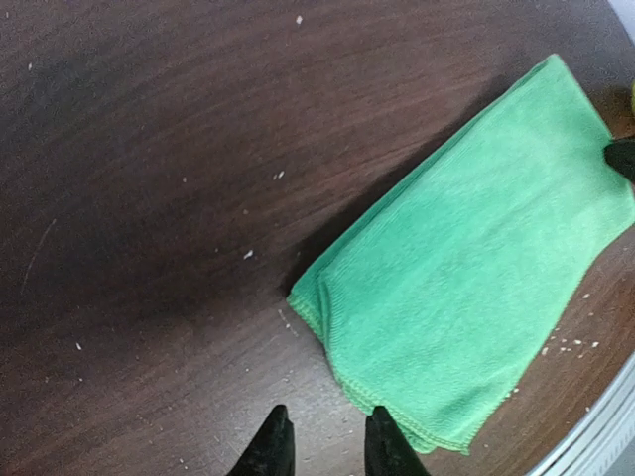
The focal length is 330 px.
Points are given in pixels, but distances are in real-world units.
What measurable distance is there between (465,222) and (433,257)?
3.1 centimetres

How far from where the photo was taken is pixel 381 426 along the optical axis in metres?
0.078

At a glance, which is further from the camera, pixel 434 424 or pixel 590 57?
pixel 590 57

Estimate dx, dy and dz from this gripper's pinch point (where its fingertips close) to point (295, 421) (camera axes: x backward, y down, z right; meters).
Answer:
(-0.088, 0.051, -0.019)

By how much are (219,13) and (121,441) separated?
0.286 m

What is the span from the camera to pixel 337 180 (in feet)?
0.625

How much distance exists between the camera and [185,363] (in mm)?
170

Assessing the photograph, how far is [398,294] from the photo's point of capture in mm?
180

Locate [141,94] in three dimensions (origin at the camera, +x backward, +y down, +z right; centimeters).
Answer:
(-16.9, -9.4, -11.3)

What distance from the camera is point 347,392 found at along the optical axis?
18.0 centimetres

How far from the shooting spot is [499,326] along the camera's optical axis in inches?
7.66

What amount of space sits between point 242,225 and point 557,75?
24.8 centimetres

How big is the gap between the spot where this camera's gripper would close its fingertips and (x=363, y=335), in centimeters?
8.5

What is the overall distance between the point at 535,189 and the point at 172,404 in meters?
0.275

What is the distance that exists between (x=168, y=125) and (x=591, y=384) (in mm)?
411

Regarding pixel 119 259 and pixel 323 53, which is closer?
pixel 119 259

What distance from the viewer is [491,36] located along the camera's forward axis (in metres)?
0.221

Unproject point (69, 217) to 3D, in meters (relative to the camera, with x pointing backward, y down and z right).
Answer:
(-0.158, -0.018, -0.152)

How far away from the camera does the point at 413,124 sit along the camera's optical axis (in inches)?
7.94

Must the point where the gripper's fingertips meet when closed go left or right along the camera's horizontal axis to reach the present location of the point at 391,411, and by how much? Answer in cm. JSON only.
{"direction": "right", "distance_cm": 3.7}

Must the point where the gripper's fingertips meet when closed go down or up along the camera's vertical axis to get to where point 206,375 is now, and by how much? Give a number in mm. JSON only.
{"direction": "down", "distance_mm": 19}

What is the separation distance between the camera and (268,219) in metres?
0.182

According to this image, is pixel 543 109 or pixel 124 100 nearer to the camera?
pixel 124 100

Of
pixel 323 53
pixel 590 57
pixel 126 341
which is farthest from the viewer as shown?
pixel 590 57

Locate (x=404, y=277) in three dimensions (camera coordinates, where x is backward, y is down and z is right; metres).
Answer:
(-0.180, 0.016, 0.043)

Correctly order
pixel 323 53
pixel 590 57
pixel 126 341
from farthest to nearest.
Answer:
pixel 590 57 > pixel 323 53 > pixel 126 341

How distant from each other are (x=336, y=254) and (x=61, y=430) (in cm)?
21.7
